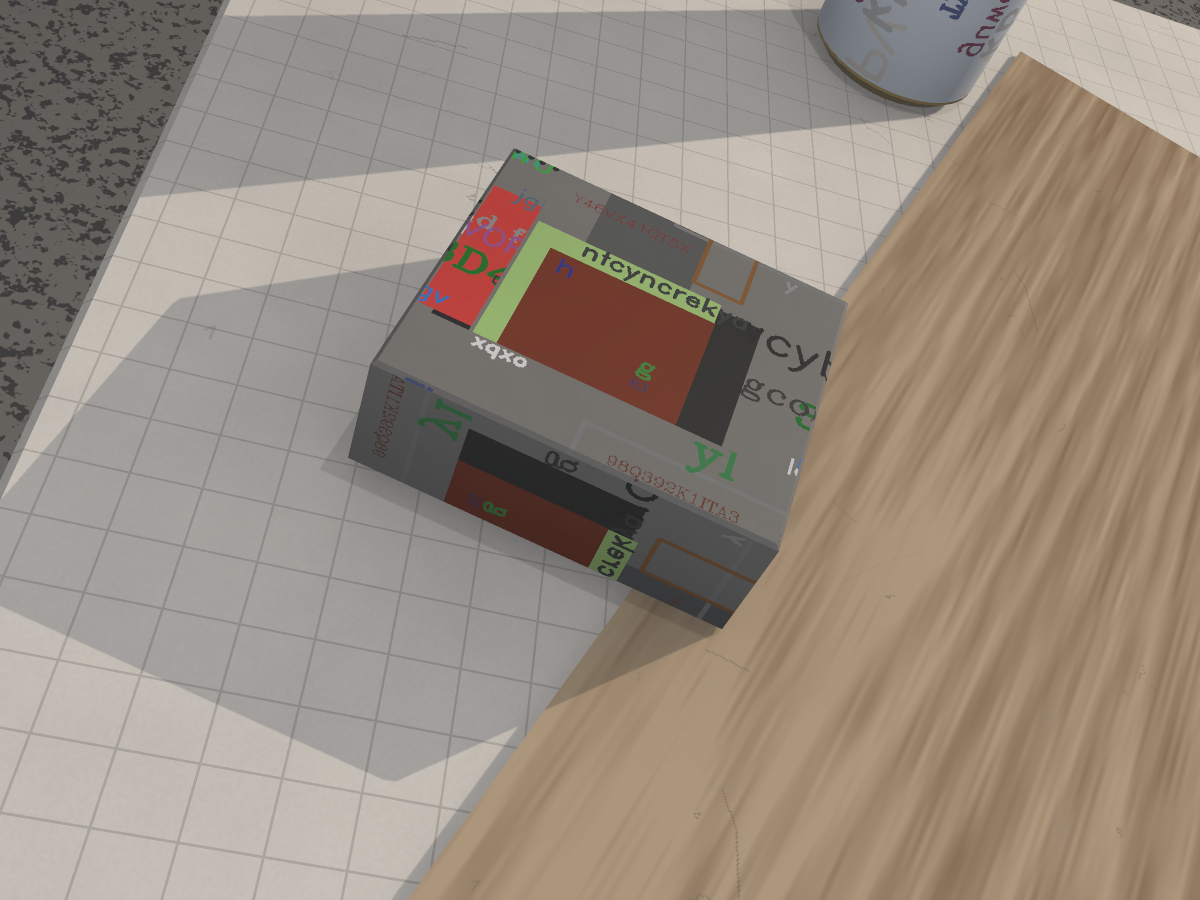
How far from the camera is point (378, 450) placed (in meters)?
0.23

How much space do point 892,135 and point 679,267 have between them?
144 mm

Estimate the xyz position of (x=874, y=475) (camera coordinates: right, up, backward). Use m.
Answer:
(0.061, -0.006, -0.278)

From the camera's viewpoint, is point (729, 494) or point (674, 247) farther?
point (674, 247)

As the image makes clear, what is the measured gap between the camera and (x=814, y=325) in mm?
258

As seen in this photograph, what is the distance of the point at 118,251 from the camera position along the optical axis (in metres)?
0.26

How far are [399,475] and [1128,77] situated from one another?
328 millimetres

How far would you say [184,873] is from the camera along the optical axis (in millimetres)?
187

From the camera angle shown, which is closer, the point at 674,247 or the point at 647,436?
the point at 647,436

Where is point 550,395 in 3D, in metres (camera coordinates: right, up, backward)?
(-0.009, 0.010, -0.224)

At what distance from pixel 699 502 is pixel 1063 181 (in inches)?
8.64

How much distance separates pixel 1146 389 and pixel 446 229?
0.18 metres

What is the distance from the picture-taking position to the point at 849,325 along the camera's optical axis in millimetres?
307

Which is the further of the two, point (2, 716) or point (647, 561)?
point (647, 561)

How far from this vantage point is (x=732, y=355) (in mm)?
245

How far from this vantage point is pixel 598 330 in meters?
0.24

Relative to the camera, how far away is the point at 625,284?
248 millimetres
